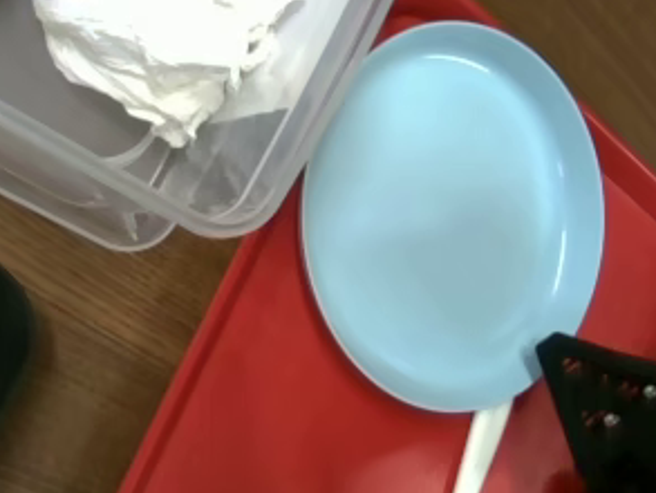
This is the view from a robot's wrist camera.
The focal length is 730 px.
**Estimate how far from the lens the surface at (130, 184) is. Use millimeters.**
191

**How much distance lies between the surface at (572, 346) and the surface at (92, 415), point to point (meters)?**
0.220

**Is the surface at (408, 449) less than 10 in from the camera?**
No

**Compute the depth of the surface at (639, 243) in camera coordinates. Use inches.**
17.6

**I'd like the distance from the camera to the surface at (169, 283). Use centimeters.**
29.9

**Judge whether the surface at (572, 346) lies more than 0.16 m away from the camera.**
Yes

